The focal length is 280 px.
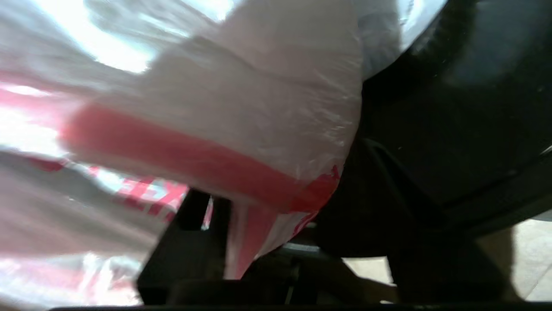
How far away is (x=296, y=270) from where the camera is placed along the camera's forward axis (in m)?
0.486

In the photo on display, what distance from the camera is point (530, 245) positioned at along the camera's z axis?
1.313ft

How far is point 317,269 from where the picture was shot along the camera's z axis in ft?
1.811

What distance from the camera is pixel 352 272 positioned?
535mm

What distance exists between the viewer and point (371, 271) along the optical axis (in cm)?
51.8

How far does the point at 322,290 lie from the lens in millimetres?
548
